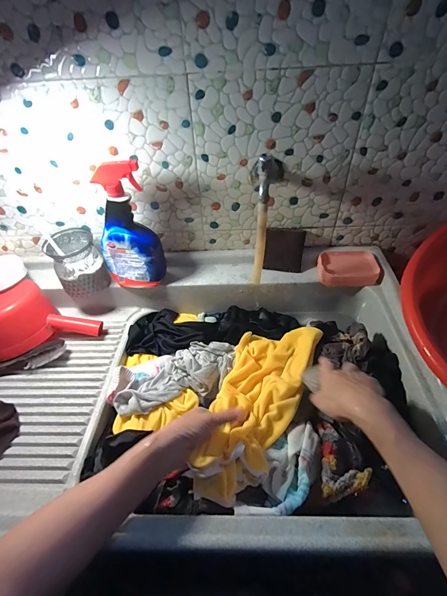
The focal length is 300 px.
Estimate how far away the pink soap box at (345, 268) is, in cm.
68.0
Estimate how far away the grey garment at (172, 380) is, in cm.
61.8
